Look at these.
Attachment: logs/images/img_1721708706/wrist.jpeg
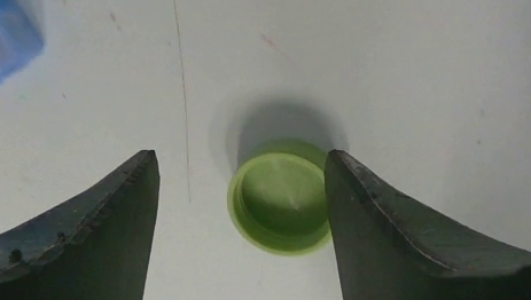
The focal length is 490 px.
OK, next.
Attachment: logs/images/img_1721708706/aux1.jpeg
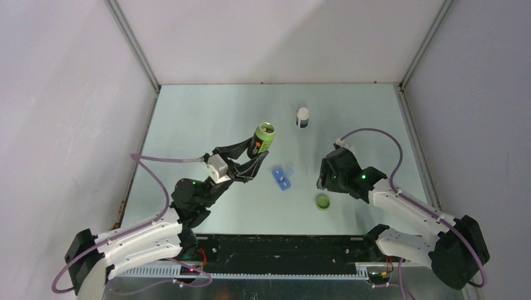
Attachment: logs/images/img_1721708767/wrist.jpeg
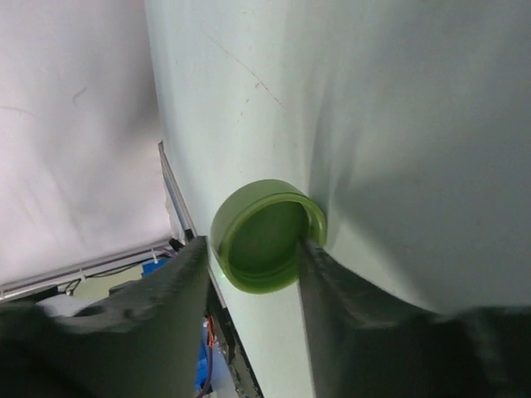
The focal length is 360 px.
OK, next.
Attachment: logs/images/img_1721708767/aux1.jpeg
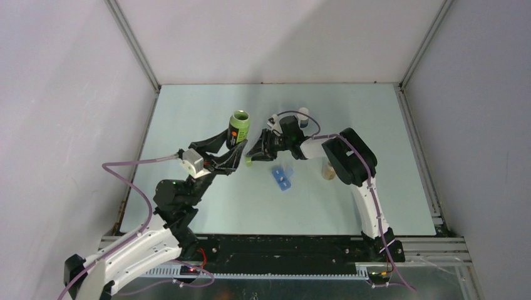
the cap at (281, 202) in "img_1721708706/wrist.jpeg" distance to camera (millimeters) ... 228
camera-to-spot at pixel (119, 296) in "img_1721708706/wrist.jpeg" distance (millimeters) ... 105
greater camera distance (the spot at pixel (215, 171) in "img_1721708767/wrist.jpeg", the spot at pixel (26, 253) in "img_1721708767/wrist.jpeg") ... spot at pixel (26, 253) in "img_1721708767/wrist.jpeg"
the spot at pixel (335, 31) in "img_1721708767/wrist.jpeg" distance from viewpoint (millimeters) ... 122
